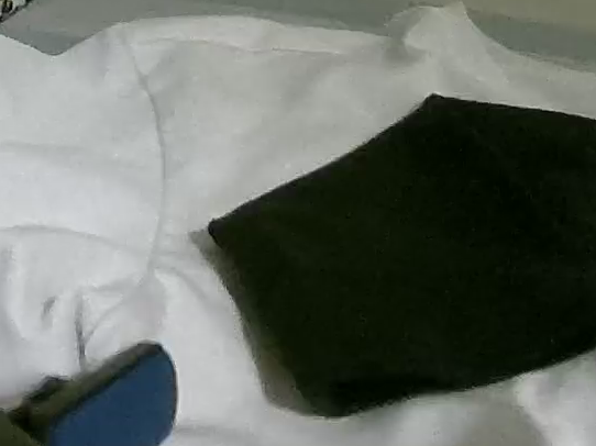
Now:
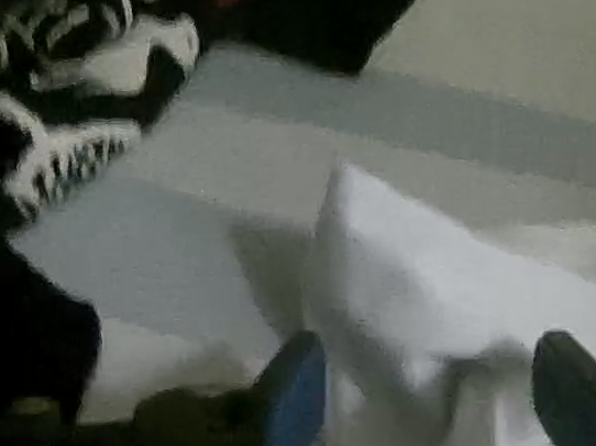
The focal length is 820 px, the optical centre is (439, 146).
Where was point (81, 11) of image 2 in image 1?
out of view
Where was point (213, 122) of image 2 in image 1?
out of view
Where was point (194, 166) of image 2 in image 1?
[62, 20]
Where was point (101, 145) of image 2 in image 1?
out of view
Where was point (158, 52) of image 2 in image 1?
out of view
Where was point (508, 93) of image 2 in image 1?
out of view
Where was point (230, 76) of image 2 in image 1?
out of view
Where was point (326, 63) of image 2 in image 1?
out of view
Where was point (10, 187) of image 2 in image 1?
out of view
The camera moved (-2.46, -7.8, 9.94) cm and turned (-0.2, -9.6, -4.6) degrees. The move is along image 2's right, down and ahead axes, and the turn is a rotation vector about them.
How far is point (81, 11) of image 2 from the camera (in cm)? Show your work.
Same point in image 1: out of view, so can't triangulate
Estimated depth ≈ 26.9 cm
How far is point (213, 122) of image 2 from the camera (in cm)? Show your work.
Same point in image 1: out of view, so can't triangulate
Estimated depth ≈ 30.0 cm
